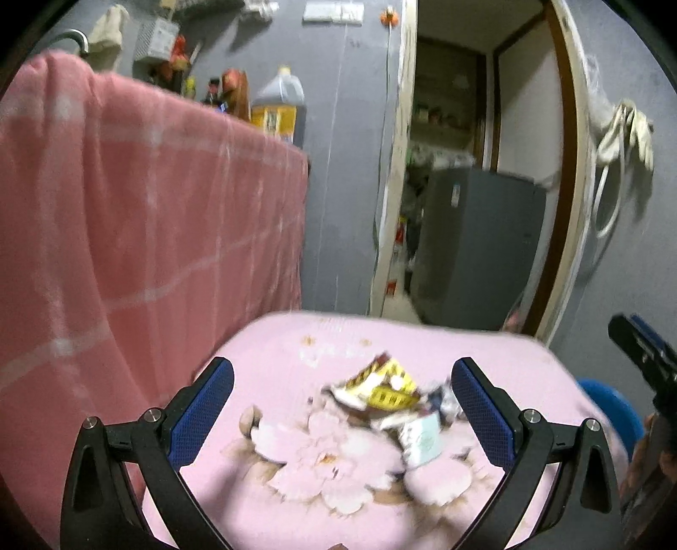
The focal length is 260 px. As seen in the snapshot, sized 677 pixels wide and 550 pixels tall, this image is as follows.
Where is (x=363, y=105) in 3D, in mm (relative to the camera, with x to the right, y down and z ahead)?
(60, -469, 556)

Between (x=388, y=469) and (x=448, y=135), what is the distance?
2106mm

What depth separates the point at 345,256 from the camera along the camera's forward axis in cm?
70.9

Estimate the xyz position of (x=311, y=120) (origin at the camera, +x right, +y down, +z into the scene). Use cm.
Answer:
(-7.5, -42.8, 57.4)

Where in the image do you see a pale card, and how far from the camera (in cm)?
(423, 438), 16.1 cm

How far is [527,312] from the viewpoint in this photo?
988 mm

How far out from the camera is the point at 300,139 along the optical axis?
576 millimetres

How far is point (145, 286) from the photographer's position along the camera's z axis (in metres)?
0.14

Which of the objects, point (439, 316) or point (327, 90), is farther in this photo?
point (439, 316)

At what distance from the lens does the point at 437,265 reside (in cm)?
123.2

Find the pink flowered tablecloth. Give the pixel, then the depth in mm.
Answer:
(296,364), 246 mm

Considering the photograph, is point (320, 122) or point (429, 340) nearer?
point (429, 340)

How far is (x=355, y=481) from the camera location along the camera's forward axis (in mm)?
135

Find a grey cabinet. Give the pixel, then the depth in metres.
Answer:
[478, 246], 1.024 metres

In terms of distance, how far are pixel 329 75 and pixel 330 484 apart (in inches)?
31.08

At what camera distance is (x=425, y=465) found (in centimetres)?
14.6

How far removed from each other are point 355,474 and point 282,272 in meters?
0.40

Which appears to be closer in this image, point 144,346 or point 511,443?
point 511,443

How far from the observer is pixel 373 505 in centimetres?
11.7

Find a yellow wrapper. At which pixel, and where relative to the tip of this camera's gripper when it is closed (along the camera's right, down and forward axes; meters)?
(383, 387), offset (0.035, 0.047, 0.064)

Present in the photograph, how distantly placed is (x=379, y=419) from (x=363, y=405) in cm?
2.1
